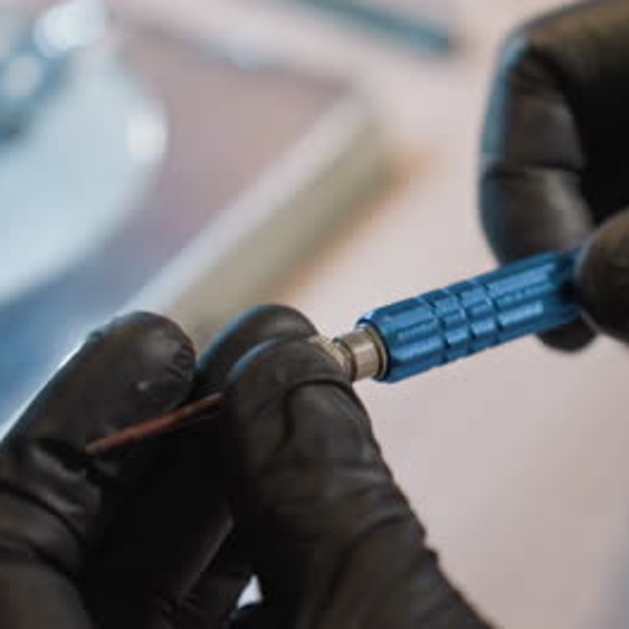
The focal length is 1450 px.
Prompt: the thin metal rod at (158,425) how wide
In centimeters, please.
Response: 0.2 centimetres.

